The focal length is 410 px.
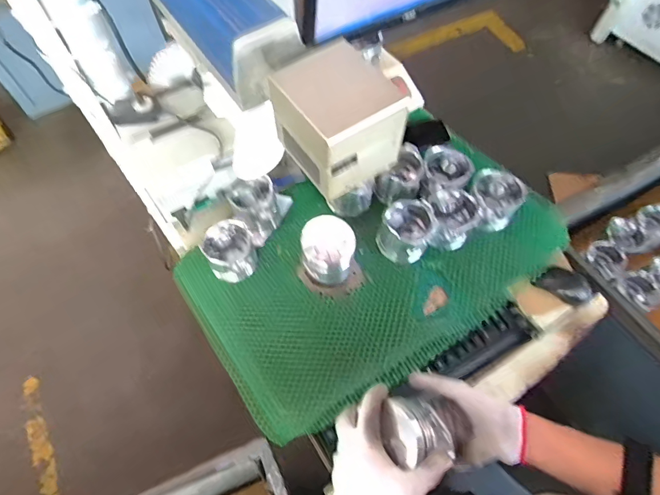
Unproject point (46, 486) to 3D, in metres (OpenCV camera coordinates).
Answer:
(-0.888, 0.748, 1.213)

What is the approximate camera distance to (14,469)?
4.808 ft

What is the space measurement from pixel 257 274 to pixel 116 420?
918mm

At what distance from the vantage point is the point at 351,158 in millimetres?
421

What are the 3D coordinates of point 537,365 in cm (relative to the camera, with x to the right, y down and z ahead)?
(36.0, 20.6, 75.4)

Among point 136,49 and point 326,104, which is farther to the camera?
point 136,49

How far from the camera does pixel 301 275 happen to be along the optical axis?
0.772 metres

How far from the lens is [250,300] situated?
75.6 cm

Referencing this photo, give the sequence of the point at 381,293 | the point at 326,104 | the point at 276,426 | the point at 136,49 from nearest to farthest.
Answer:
the point at 326,104, the point at 276,426, the point at 381,293, the point at 136,49

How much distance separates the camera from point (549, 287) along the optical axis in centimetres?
82.6

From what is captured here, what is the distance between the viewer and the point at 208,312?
74.1 centimetres

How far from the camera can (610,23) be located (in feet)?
7.118

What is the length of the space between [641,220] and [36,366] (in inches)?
75.07

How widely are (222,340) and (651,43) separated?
7.876 feet

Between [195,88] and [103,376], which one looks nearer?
[195,88]

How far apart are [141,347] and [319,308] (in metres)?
0.930

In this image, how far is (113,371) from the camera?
1363 millimetres

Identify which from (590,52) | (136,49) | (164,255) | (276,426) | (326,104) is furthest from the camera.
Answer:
(590,52)

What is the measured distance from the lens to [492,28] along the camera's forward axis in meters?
2.185

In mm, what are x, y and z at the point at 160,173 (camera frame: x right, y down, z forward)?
(-333, -145, 780)

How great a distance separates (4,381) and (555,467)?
1.993 m

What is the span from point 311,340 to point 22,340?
130.3 centimetres

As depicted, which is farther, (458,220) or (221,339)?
(458,220)
